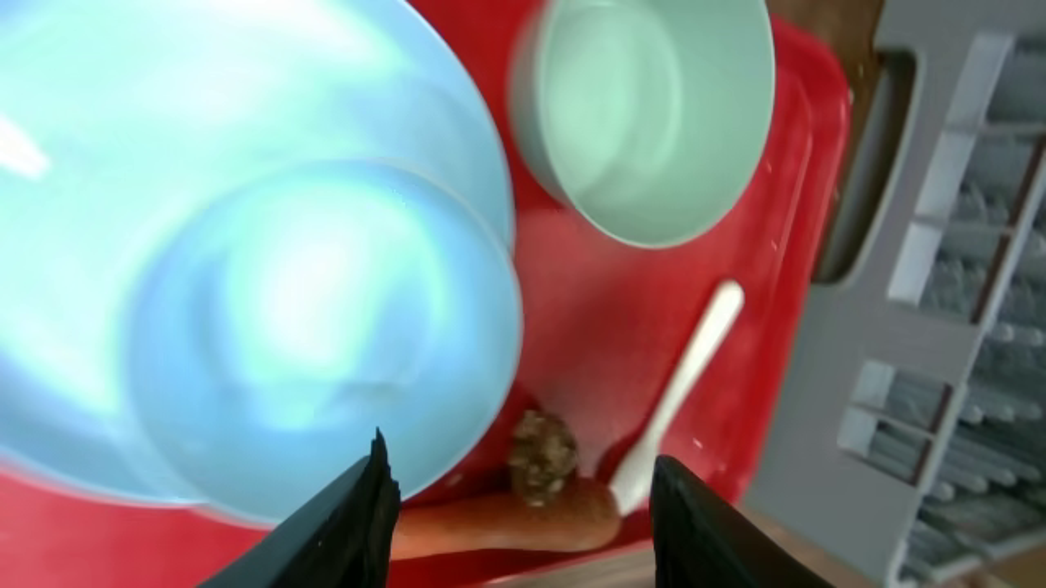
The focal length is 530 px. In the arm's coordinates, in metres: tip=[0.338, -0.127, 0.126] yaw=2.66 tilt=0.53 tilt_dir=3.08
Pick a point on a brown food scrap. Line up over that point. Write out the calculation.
Brown food scrap: pixel (543, 458)
Spot straight below the gripper: (361, 306)
Offset right in the image ~ 0.077 m
Offset up in the image ~ -0.080 m
Image right, in the arm's axes = (cos(yaw), sin(yaw)) = (cos(2.66), sin(2.66)) = (-0.886, 0.463)
Image up, in the arm's axes = (-sin(yaw), cos(yaw)) = (-0.463, -0.886)
Move = offset right * image right + offset up * image up = 0.077 * (-0.886, 0.463) + (-0.080) * (-0.463, -0.886) = (-0.031, 0.107) m
New position = tip + move = (0.338, -0.127) + (-0.031, 0.107) = (0.307, -0.020) m
Length of the move = sqrt((-0.031)**2 + 0.107**2) = 0.111 m
Lined up already (within 0.02 m)? 0.111 >= 0.02, so no
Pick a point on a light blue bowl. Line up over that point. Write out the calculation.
Light blue bowl: pixel (324, 319)
Spot straight below the gripper: (361, 306)
Offset right in the image ~ -0.014 m
Offset up in the image ~ -0.004 m
Image right, in the arm's axes = (cos(yaw), sin(yaw)) = (cos(2.66), sin(2.66)) = (-0.886, 0.463)
Image up, in the arm's axes = (-sin(yaw), cos(yaw)) = (-0.463, -0.886)
Move = offset right * image right + offset up * image up = -0.014 * (-0.886, 0.463) + (-0.004) * (-0.463, -0.886) = (0.014, -0.003) m
New position = tip + move = (0.338, -0.127) + (0.014, -0.003) = (0.352, -0.130) m
Length of the move = sqrt(0.014**2 + (-0.003)**2) = 0.014 m
Lined up already (within 0.02 m)? 0.014 < 0.02, so yes
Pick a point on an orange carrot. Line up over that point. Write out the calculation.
Orange carrot: pixel (492, 521)
Spot straight below the gripper: (361, 306)
Offset right in the image ~ 0.050 m
Offset up in the image ~ -0.107 m
Image right, in the arm's axes = (cos(yaw), sin(yaw)) = (cos(2.66), sin(2.66)) = (-0.886, 0.463)
Image up, in the arm's axes = (-sin(yaw), cos(yaw)) = (-0.463, -0.886)
Move = offset right * image right + offset up * image up = 0.050 * (-0.886, 0.463) + (-0.107) * (-0.463, -0.886) = (0.005, 0.118) m
New position = tip + move = (0.338, -0.127) + (0.005, 0.118) = (0.343, -0.009) m
Length of the move = sqrt(0.005**2 + 0.118**2) = 0.118 m
Lined up already (within 0.02 m)? 0.118 >= 0.02, so no
